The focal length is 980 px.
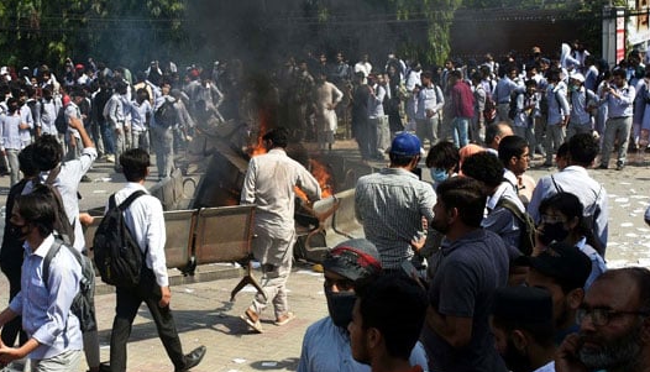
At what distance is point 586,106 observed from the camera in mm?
16598

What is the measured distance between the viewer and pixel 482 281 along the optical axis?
424 centimetres

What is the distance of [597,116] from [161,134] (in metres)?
7.49

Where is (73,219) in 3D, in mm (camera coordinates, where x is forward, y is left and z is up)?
(7230, 1868, -248)

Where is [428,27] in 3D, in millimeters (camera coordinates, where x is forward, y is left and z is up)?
(28495, -3015, 4622)

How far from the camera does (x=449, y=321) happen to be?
422 cm

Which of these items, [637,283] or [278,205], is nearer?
[637,283]

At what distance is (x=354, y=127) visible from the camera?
19.9 metres

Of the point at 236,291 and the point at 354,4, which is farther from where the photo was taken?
the point at 354,4

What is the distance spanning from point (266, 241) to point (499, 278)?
3.86m

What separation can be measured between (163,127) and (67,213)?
9.57 m

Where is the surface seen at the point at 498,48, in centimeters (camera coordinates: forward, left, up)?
(3634, -646, 511)

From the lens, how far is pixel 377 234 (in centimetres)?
607

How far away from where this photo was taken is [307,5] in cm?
2084

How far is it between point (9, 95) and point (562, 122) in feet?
32.9

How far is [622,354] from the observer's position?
8.50ft

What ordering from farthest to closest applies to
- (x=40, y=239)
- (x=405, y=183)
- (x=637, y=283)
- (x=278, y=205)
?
(x=278, y=205) → (x=405, y=183) → (x=40, y=239) → (x=637, y=283)

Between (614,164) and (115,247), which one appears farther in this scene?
(614,164)

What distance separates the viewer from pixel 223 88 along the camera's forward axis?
18.5m

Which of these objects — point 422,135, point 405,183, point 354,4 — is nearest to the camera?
point 405,183

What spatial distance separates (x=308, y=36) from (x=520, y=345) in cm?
1831

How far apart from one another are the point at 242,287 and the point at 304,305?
629 mm

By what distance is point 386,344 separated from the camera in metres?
3.03
